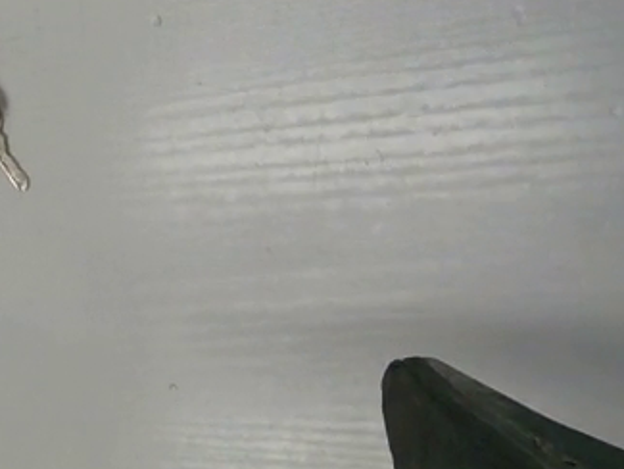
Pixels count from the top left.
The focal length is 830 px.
### Looking at this photo, what's the depth of the point at x=210, y=62 in millimeters? Return JSON.
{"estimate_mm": 235}

### How far does the camera sit from the point at x=571, y=127 in millimeters? Return JSON.
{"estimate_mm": 207}

### Ranking the point at x=504, y=418 and the point at x=505, y=312 by distance from the camera, which comes out farther? Return JSON.
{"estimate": "point at x=505, y=312"}

### Relative to the camera, is the point at x=39, y=43 farther off than the point at x=408, y=37? Return JSON.
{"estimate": true}

### Please tell me the depth of the point at x=408, y=89 as seen from the camera. I need it in millimeters. Return JSON.
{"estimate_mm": 218}

### Could you tell me how far apart the point at x=408, y=37 and the point at x=39, y=43 really are in millimeters? Return JSON.
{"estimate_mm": 116}

